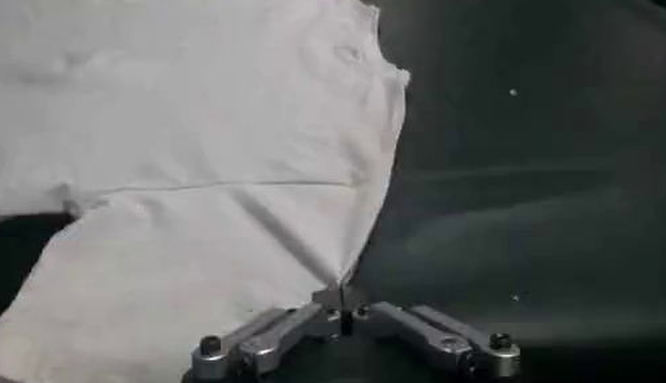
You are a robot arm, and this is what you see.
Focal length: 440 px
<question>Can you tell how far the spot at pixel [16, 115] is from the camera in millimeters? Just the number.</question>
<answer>361</answer>
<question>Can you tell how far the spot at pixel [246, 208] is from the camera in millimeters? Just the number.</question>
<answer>276</answer>
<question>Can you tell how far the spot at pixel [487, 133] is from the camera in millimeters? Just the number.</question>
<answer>342</answer>
